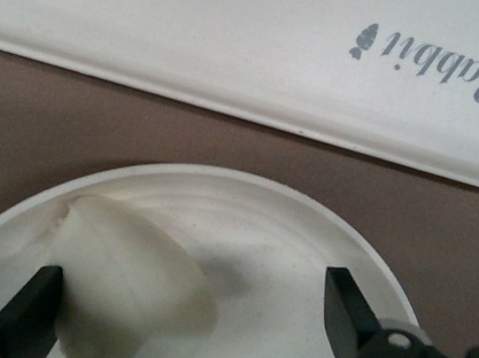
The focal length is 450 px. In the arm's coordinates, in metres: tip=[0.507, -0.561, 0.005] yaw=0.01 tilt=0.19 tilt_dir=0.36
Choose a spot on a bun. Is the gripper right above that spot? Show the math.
Bun: at (128, 287)
Where the gripper would land: (195, 293)
Gap right in the image ~ -0.023 m
Gap up in the image ~ 0.016 m
Image right, in the arm's axes = (cos(yaw), sin(yaw)) = (cos(0.01), sin(0.01)) = (1.000, 0.010)
Image up, in the arm's axes = (-sin(yaw), cos(yaw)) = (-0.010, 1.000)
Move = gap right * image right + gap up * image up = -0.023 * (1.000, 0.010) + 0.016 * (-0.010, 1.000) = (-0.023, 0.016) m
New position = tip + move = (0.507, -0.561) + (-0.023, 0.016) = (0.484, -0.545) m
Length of the move = sqrt((-0.023)**2 + 0.016**2) = 0.028 m
Lined up (within 0.02 m)? 0.028 >= 0.02, so no
